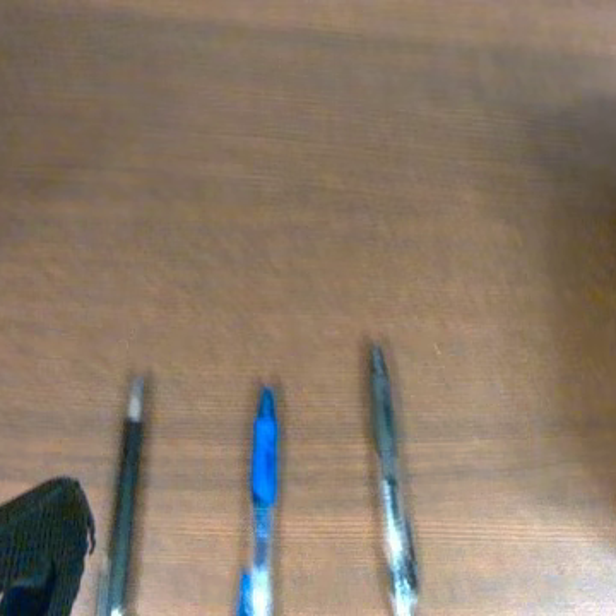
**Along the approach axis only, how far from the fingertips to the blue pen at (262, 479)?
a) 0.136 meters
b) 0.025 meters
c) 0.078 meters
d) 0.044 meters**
a) 0.136 meters

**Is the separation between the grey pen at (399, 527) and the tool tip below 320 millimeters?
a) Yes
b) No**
a) Yes

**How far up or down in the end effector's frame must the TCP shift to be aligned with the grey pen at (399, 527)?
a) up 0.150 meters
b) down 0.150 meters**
b) down 0.150 meters

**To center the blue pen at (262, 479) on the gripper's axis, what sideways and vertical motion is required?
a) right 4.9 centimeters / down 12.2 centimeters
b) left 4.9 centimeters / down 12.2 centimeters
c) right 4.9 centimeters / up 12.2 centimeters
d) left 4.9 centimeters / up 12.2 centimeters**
b) left 4.9 centimeters / down 12.2 centimeters

